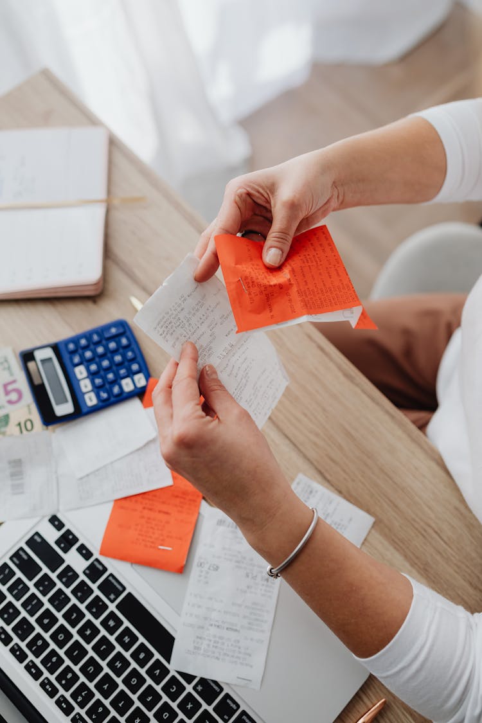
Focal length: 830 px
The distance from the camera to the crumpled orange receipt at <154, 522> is 65 cm.
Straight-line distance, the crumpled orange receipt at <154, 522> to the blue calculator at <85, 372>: 13 cm.
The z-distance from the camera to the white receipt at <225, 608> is 63 cm.
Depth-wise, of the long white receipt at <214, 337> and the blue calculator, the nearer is the long white receipt.
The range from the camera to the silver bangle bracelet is 58 cm.
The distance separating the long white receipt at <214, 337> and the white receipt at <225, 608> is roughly 21 cm.
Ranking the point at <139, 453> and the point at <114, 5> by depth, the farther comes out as the point at <114, 5>.
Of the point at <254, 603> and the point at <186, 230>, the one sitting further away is the point at <186, 230>.
